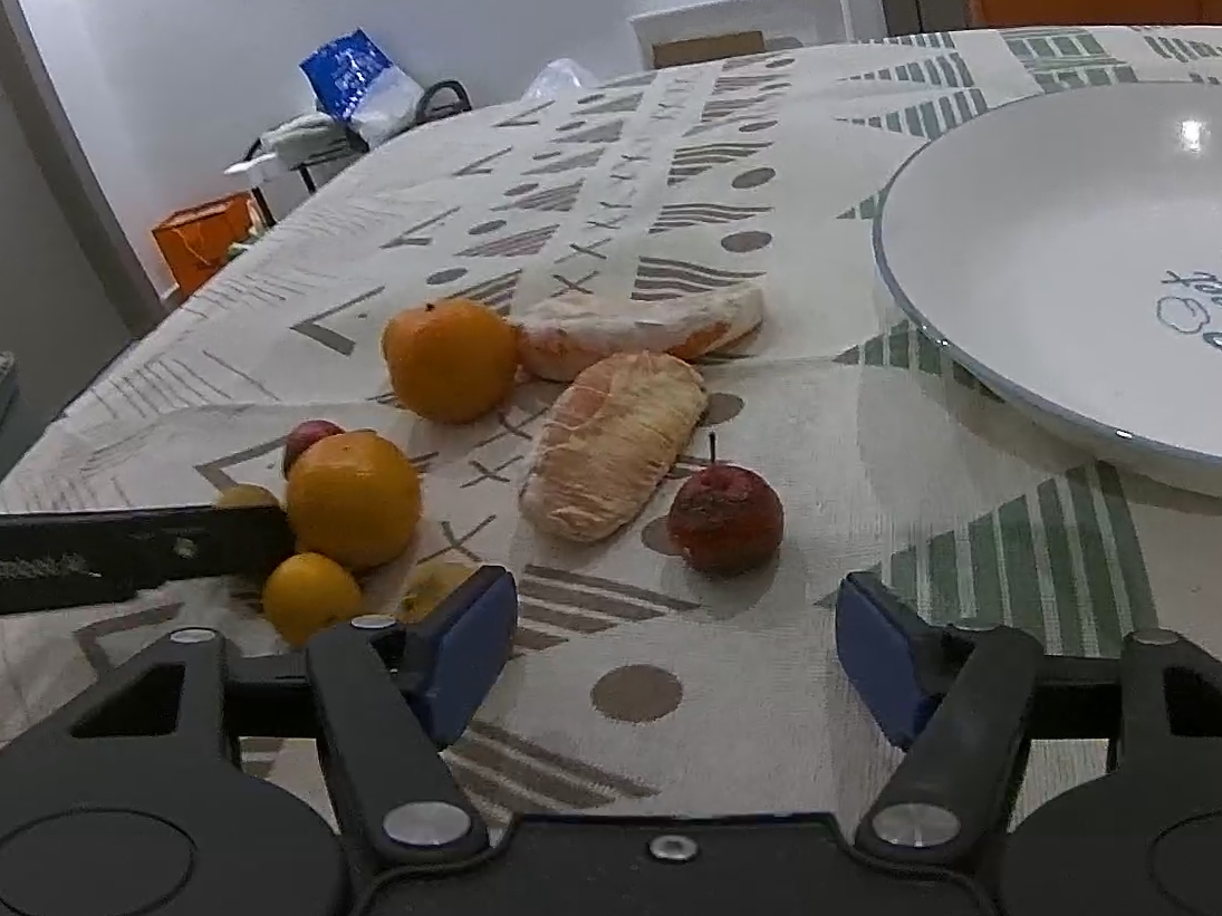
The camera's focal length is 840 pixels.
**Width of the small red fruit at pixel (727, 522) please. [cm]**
2.5 cm

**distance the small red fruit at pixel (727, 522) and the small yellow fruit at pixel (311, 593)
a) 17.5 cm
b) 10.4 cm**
b

